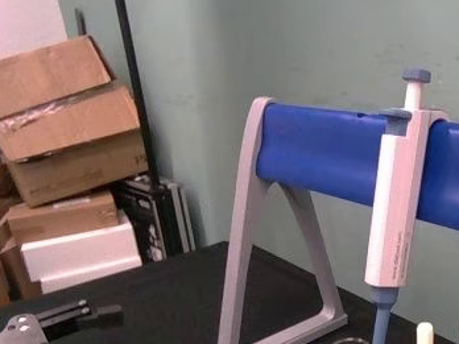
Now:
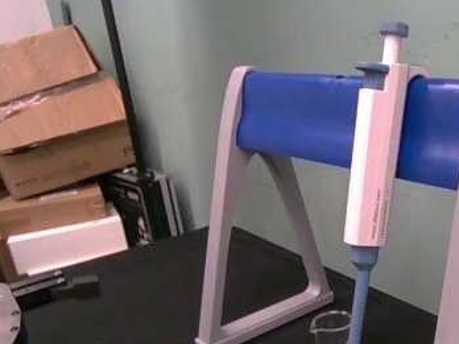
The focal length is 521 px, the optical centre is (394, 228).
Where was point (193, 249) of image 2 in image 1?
[207, 266]
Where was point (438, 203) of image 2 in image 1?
hidden
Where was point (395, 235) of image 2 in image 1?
hidden
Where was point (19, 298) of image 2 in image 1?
[46, 329]
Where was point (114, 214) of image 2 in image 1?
[125, 221]
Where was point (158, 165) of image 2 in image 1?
[170, 173]
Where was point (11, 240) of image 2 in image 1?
[24, 248]
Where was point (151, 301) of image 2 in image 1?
[167, 320]
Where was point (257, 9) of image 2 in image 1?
[271, 25]
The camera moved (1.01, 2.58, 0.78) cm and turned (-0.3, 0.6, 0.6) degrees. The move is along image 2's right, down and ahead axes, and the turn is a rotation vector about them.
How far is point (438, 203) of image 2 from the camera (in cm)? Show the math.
Same point in image 1: hidden, so can't triangulate
Depth by eye ≈ 91.4 cm
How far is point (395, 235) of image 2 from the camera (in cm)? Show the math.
Same point in image 1: hidden, so can't triangulate
Depth by eye ≈ 102.1 cm
